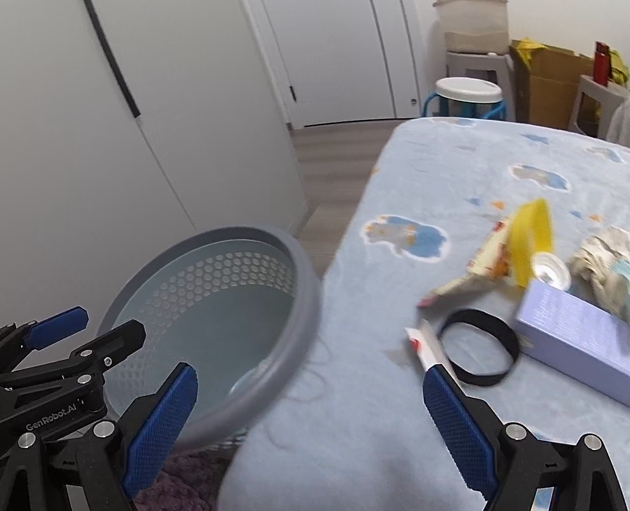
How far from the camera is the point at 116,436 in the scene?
59mm

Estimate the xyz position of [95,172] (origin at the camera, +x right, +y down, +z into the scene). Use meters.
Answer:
(-0.380, -0.156, 0.425)

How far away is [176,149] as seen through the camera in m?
0.592

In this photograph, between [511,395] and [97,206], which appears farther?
[97,206]

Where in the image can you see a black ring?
(477, 349)

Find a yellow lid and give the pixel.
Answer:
(532,241)

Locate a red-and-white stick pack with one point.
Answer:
(426, 349)

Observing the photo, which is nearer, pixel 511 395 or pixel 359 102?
pixel 511 395

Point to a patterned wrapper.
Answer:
(471,274)

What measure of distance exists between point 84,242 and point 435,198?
53.9cm

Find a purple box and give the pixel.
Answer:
(595, 349)

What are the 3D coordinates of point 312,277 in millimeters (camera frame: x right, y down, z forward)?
(-2, 19, 257)

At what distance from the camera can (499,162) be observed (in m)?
0.360

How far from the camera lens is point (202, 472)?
365 millimetres

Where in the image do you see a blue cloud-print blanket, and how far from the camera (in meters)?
(410, 188), 0.353 meters

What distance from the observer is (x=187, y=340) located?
40.6 cm

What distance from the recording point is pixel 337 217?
44.74 inches

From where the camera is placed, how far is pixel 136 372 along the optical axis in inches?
12.29

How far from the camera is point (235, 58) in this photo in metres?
0.711

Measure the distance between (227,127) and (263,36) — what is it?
134.9 centimetres

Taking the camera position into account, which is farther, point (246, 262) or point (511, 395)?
point (246, 262)

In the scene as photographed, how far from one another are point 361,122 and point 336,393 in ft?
6.287

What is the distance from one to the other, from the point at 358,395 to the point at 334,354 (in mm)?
39
